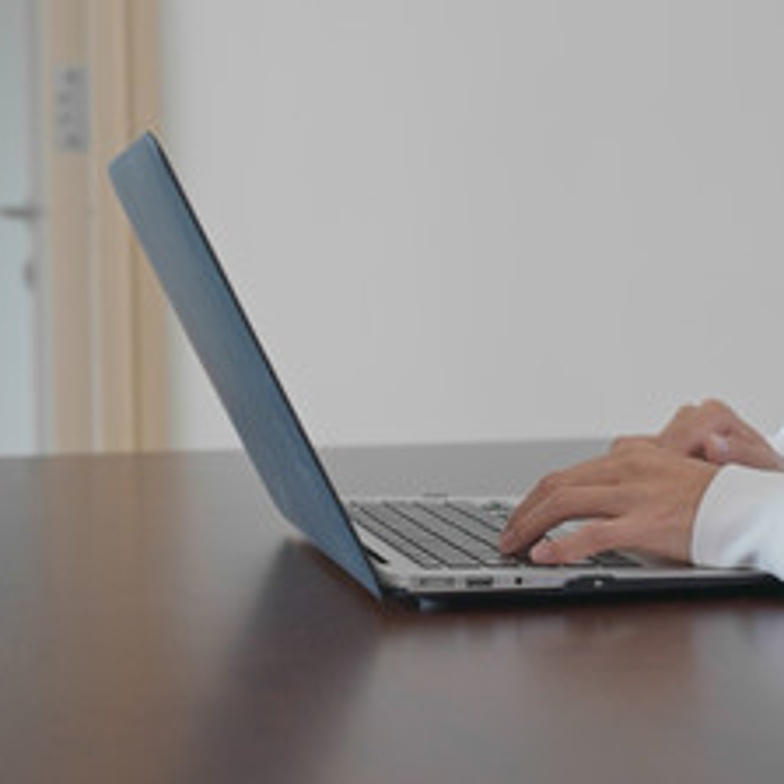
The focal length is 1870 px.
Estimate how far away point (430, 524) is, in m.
0.863
